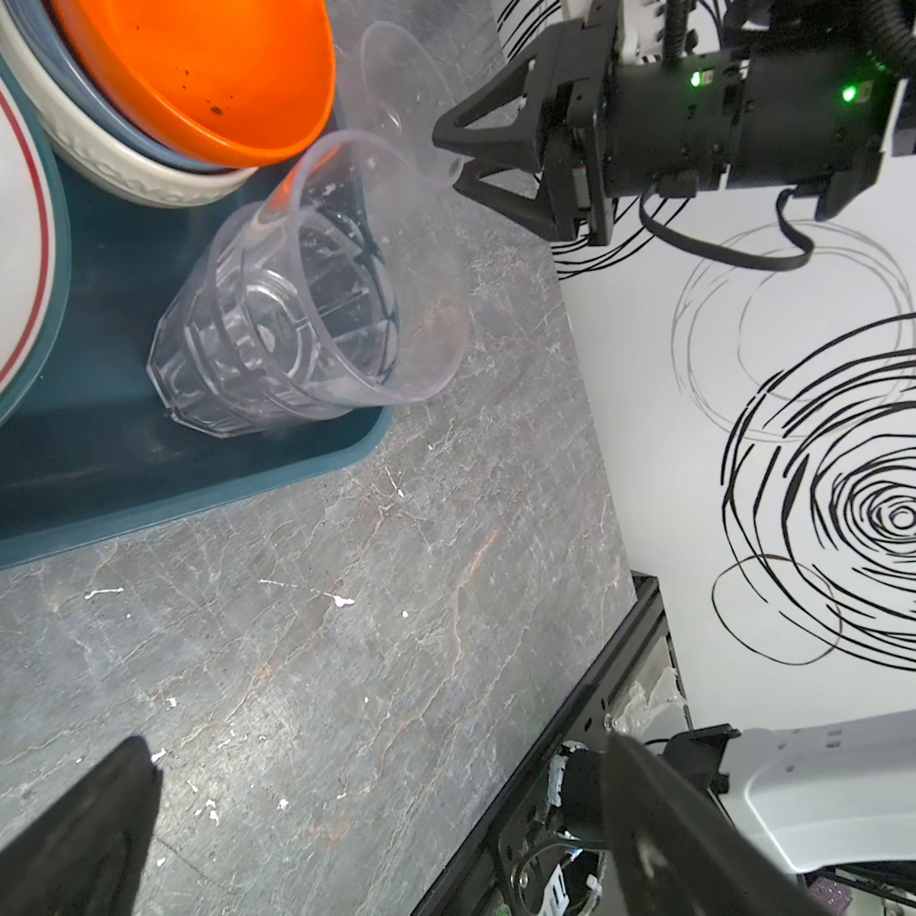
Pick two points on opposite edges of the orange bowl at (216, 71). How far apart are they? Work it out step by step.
True size ~ 9.5 cm
Opposite edges: (98, 83), (334, 83)
Apparent size = 334 - 98 = 236 px
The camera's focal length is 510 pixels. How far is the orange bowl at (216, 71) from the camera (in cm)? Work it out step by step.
Distance from the camera = focal length * true size / apparent size = 510 * 9.5 / 236 = 20.5 cm
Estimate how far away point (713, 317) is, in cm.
54.5
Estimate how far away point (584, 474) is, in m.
0.56
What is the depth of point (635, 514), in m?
0.65
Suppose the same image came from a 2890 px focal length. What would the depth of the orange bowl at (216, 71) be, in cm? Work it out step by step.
Distance from the camera = focal length * true size / apparent size = 2890 * 9.5 / 236 = 116.3 cm
